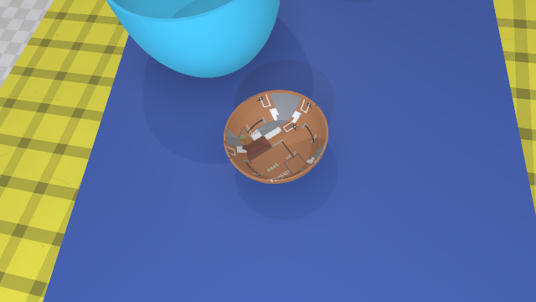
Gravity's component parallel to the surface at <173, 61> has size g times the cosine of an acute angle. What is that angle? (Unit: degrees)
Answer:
12
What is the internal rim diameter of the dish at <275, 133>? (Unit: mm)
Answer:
81
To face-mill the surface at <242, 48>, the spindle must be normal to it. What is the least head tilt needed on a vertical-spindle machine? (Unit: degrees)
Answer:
78
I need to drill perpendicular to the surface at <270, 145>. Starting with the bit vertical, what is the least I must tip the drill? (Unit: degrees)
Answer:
0
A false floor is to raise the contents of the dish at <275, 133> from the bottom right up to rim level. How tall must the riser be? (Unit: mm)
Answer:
25
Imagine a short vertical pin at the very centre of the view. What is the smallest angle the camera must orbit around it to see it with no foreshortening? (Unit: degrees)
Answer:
62
